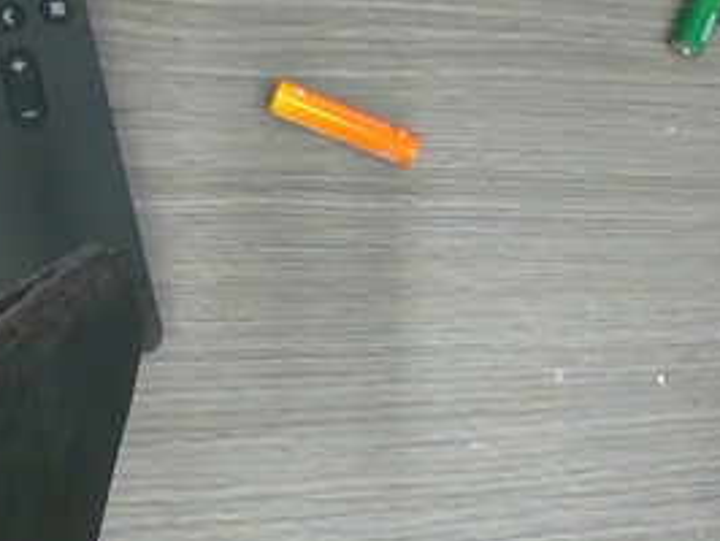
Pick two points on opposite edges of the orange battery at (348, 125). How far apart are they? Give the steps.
Physical size ≈ 4.5 cm
Edges: (268, 92), (418, 154)
Size in the image = √((418 - 268)² + (154 - 92)²) = 162 px
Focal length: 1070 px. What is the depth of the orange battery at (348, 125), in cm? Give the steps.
Distance = focal length × physical size / size in the image = 1070 × 4.5 / 162 = 29.7 cm
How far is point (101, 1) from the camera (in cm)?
28.3
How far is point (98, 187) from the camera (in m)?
0.268
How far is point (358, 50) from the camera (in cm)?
30.6
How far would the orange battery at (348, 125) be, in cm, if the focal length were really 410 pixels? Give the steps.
Distance = focal length × physical size / size in the image = 410 × 4.5 / 162 = 11.4 cm
